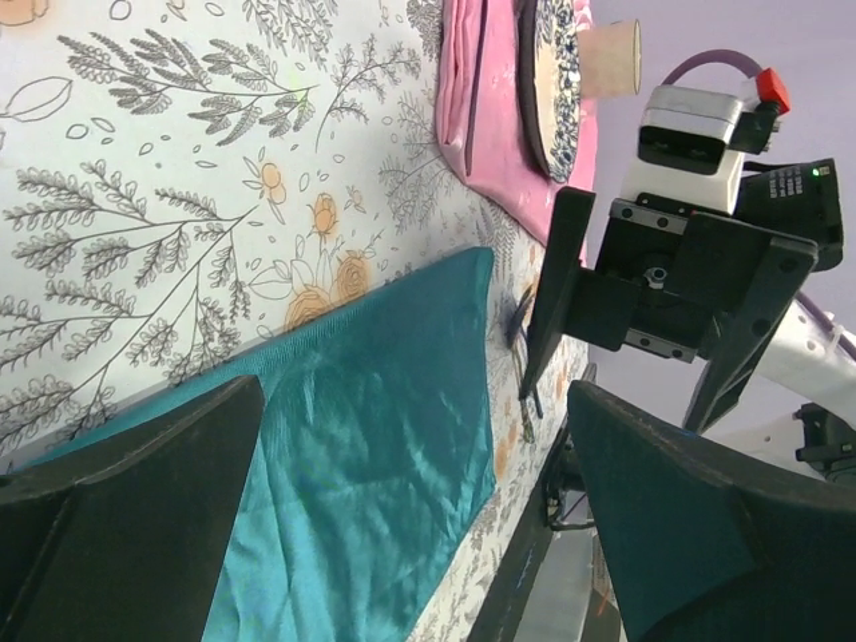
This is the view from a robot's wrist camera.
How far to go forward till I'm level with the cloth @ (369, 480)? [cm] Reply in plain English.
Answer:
Something like 4.0 centimeters.
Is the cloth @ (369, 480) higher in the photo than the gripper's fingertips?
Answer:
No.
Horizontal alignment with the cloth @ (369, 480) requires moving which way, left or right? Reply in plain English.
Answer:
I'd say left.
